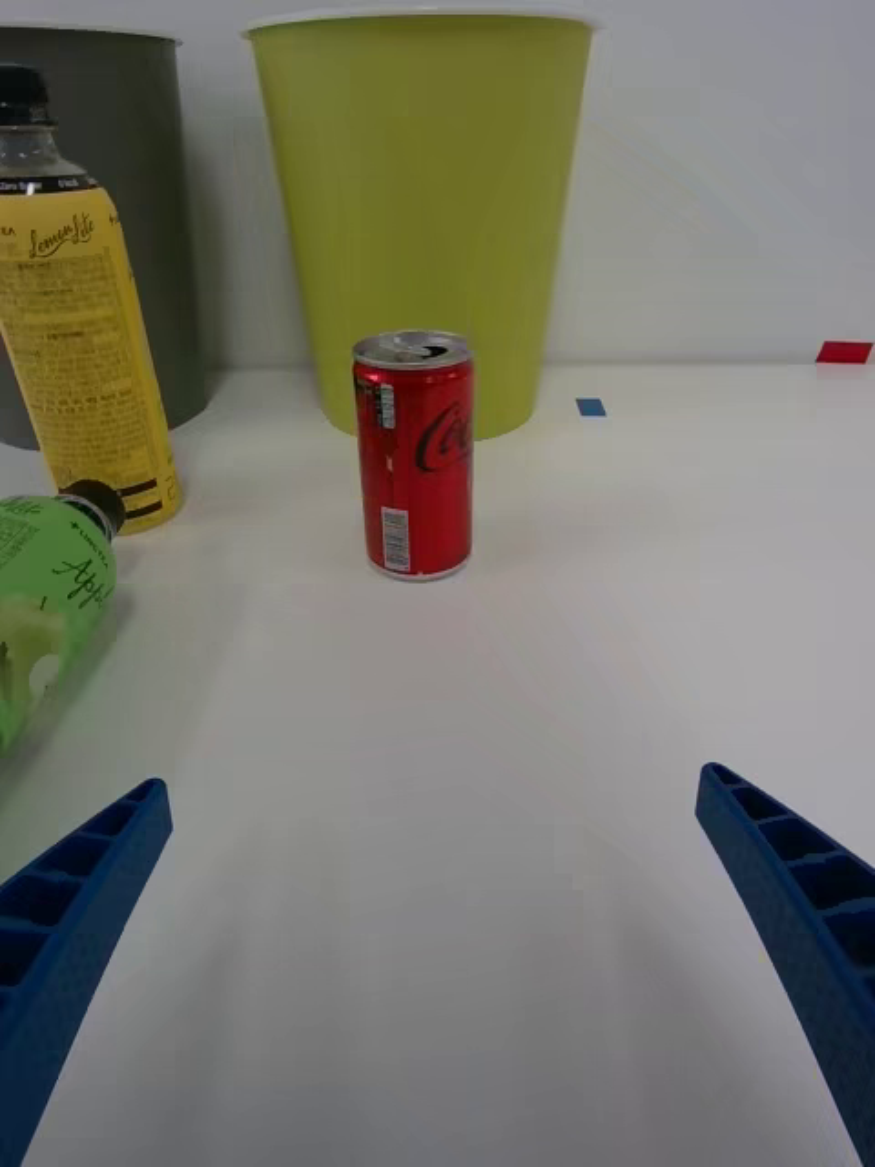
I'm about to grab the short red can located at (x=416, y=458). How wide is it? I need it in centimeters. ~4.9cm
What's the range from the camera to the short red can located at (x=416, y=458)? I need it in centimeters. ~30.3cm
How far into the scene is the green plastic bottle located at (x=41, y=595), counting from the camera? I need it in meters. ~0.254m
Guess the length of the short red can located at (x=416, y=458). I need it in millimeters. ~111mm
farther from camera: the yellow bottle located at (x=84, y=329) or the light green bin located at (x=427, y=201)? the light green bin
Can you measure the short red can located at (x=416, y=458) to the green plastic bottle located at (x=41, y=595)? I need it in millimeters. ~153mm
